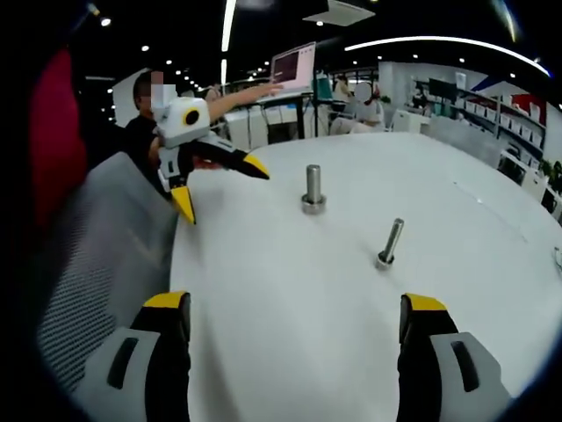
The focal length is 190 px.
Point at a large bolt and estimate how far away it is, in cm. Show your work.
Position in the image: (313, 200)
Edge pixels: (313, 164), (313, 214)
Size in pixels = 214 - 164 = 50 px
Actual size ≈ 7.0 cm
Depth = focal length × actual size / size in pixels = 190 × 7.0 / 50 = 26.6 cm
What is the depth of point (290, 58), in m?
0.660
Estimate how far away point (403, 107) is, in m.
3.167
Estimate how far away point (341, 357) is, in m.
0.110
